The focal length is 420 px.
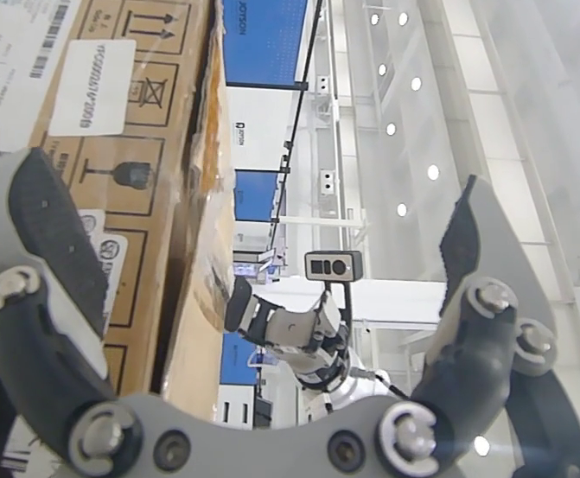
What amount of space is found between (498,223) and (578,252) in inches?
228.97

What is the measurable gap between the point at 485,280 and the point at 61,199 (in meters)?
0.10

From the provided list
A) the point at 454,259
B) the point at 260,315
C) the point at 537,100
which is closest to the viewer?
the point at 454,259

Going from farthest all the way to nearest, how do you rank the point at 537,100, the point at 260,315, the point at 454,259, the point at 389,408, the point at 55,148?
the point at 537,100, the point at 260,315, the point at 55,148, the point at 454,259, the point at 389,408

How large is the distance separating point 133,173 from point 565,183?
584.8 centimetres

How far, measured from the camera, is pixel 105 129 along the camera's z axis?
150 mm

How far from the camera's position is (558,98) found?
480.0 cm

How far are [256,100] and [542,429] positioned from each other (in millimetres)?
3434

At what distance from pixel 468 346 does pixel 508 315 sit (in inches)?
0.47

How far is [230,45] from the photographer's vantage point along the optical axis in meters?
2.77

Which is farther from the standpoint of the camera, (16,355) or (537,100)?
(537,100)

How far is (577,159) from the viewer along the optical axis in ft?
15.60

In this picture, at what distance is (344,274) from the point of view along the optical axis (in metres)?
0.52

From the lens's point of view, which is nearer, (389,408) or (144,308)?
(389,408)

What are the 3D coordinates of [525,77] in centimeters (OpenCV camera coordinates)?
(300.7, -204.0, 512.1)

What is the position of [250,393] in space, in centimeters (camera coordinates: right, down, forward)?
(-30.0, 113.6, 329.2)

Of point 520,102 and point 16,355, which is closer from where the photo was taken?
point 16,355

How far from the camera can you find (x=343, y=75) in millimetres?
6763

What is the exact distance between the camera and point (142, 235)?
0.450 feet

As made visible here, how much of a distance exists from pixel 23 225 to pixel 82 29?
123 mm

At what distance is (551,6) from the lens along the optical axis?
4748 millimetres

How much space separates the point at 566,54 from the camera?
4.71 meters

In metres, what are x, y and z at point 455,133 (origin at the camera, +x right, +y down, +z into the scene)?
(2.316, -1.471, 5.767)
